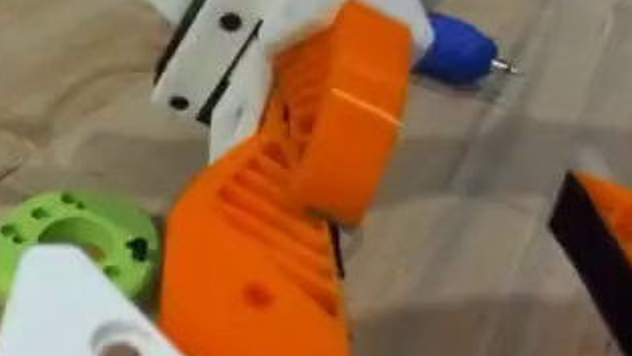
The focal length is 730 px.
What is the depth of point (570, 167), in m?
0.505
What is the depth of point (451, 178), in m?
0.481
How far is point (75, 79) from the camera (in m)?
0.536
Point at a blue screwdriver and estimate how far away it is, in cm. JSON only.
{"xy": [459, 59], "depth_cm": 55.4}
